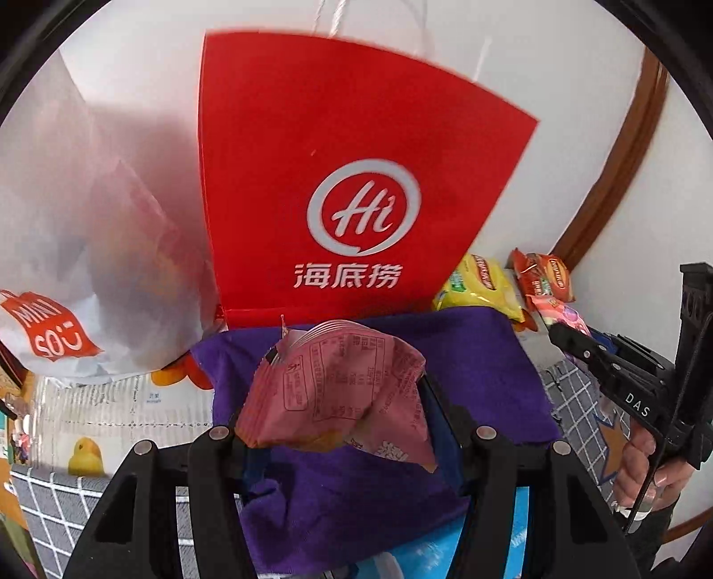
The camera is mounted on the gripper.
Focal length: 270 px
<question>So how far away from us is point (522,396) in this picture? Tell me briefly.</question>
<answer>27.0 cm.</answer>
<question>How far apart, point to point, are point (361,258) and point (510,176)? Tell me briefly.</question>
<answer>About 14.8 cm apart.</answer>
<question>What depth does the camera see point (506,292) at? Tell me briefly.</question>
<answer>Close to 38.0 cm.</answer>
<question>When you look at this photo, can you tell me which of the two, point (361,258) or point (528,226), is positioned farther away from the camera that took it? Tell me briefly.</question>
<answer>Point (528,226) is further away.</answer>
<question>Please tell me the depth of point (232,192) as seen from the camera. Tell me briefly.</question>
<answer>I'd estimate 14.7 cm.</answer>
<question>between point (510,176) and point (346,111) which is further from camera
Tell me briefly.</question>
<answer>I'd go with point (510,176).</answer>
